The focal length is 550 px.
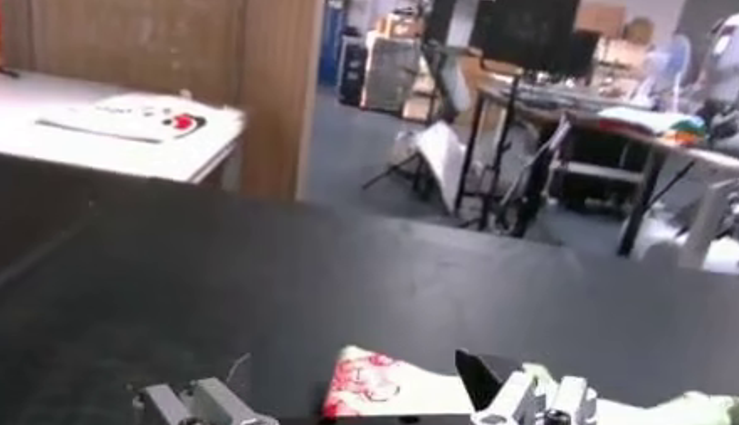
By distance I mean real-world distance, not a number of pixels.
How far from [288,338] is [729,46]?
285.8 cm

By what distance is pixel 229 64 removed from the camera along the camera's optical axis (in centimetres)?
140.6

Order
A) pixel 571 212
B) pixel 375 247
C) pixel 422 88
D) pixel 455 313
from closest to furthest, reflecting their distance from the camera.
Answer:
pixel 455 313
pixel 375 247
pixel 571 212
pixel 422 88

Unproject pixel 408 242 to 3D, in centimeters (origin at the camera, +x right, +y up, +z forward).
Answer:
(4.1, -3.3, 60.2)

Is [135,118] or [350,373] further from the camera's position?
[135,118]

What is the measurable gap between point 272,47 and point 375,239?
743mm

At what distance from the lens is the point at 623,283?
1.973 ft

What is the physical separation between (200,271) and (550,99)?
8.624ft

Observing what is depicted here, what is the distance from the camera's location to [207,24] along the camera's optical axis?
1.358 metres

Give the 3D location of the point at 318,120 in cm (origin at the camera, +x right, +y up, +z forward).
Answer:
(-51.2, 90.3, 544.8)

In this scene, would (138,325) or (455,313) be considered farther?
(455,313)

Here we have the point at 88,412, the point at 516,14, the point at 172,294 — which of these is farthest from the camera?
the point at 516,14

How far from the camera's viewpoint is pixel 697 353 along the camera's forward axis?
1.589 ft

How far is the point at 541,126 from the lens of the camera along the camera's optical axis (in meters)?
2.320

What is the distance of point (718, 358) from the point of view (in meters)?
0.481

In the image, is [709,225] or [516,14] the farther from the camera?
[516,14]

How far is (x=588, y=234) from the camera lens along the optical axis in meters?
3.428

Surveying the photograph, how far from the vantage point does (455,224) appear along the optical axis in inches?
127.06

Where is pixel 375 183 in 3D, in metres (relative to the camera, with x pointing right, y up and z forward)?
(0.032, 0.188, 3.708)

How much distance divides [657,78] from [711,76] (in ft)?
4.046

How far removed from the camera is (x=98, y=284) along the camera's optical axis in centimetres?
40.7

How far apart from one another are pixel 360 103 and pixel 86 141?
6092 millimetres

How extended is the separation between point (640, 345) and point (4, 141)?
0.776m
